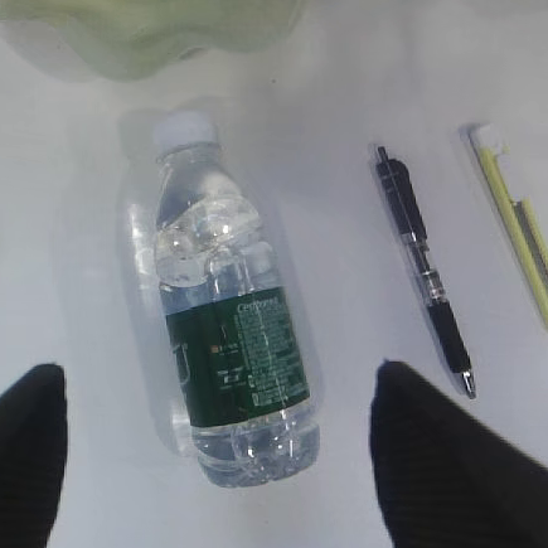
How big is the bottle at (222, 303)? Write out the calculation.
Real size ≈ 17.7 cm
Endpoints: (175, 112), (267, 481)
Size in pixels = sqrt((267 - 175)^2 + (481 - 112)^2) = 380 px
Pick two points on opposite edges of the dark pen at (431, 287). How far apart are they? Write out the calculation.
Real size ≈ 14.4 cm
Endpoints: (385, 148), (466, 393)
Size in pixels = sqrt((466 - 385)^2 + (393 - 148)^2) = 258 px
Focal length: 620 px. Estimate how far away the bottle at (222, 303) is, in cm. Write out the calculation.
Distance from the camera = focal length * real size / size in pixels = 620 * 17.7 / 380 = 28.9 cm
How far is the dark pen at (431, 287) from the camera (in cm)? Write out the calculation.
Distance from the camera = focal length * real size / size in pixels = 620 * 14.4 / 258 = 34.6 cm
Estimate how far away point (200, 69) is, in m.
0.35
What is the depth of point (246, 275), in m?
0.28
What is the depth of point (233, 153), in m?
0.35
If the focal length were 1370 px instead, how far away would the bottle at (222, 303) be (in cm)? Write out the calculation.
Distance from the camera = focal length * real size / size in pixels = 1370 * 17.7 / 380 = 63.8 cm
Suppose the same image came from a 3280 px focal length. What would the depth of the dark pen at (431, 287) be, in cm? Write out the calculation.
Distance from the camera = focal length * real size / size in pixels = 3280 * 14.4 / 258 = 183.1 cm
